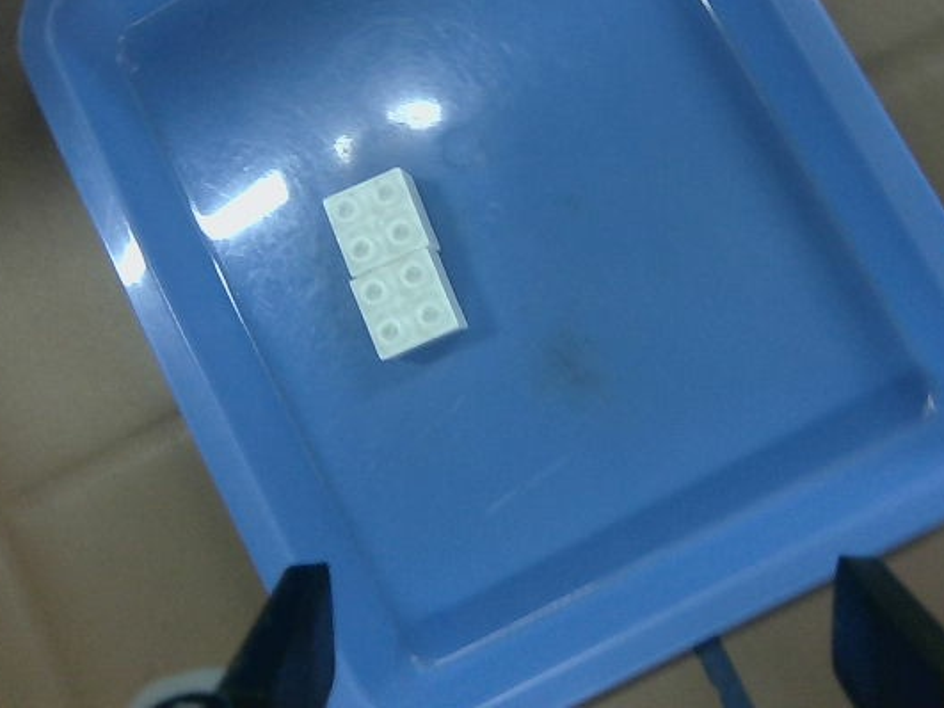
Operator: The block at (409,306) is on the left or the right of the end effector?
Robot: left
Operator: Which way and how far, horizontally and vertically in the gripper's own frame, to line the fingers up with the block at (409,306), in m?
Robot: left by 0.052 and up by 0.036
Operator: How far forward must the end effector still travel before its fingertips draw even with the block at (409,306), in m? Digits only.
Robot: 0.143
